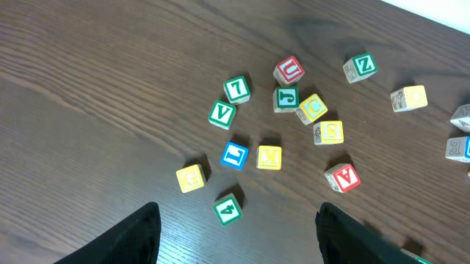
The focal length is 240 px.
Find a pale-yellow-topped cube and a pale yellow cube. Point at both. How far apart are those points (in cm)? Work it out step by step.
Pale-yellow-topped cube: pixel (192, 179), depth ≈ 31.1 cm
Pale yellow cube: pixel (328, 135), depth ≈ 32.1 cm
Offset across the image ≈ 19.1 cm
Depth offset = 32.1 - 31.1 = 1.0 cm
Total distance = √(offset across the image² + depth offset²) = √(19.1² + 1.0²) = 19.1 cm
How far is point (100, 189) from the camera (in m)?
0.34
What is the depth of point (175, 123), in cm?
35.0
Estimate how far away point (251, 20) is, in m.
0.37
